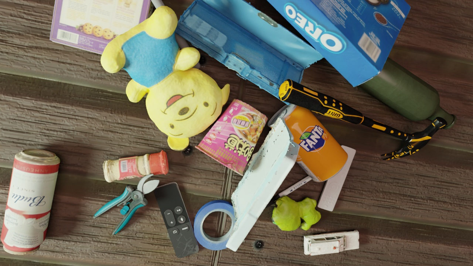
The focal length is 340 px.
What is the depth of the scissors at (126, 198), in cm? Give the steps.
Edge pixels: (93, 217), (158, 180)
Physical size parallel to the image plane ≈ 13.4 cm
Size in pixels = √((158 − 93)² + (217 − 180)²) = 75 px
Distance = focal length × physical size ÷ size in pixels = 340 × 13.4 ÷ 75 = 60.7 cm
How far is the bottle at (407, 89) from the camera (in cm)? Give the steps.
Edge pixels: (377, 74), (453, 124)
Physical size parallel to the image plane ≈ 16.7 cm
Size in pixels = √((453 − 377)² + (124 − 74)²) = 91 px
Distance = focal length × physical size ÷ size in pixels = 340 × 16.7 ÷ 91 = 62.4 cm
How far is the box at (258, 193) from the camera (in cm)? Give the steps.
Edge pixels: (293, 141), (225, 245)
Physical size parallel to the image plane ≈ 20.2 cm
Size in pixels = √((293 − 225)² + (245 − 141)²) = 124 px
Distance = focal length × physical size ÷ size in pixels = 340 × 20.2 ÷ 124 = 55.4 cm
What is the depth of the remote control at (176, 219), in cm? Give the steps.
Edge pixels: (164, 184), (188, 255)
Physical size parallel to the image plane ≈ 14.1 cm
Size in pixels = √((188 − 164)² + (255 − 184)²) = 75 px
Distance = focal length × physical size ÷ size in pixels = 340 × 14.1 ÷ 75 = 63.9 cm
